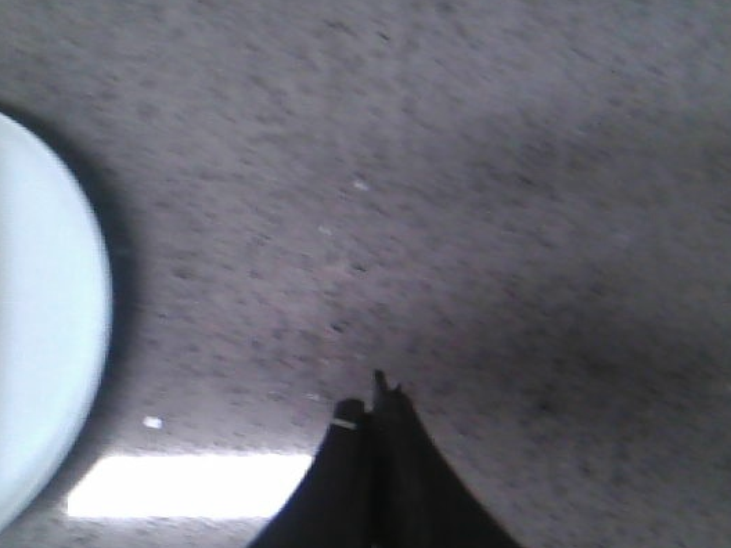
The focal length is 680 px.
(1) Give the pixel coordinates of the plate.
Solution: <38, 320>
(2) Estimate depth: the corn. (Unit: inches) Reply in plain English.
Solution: I can't see the corn here.
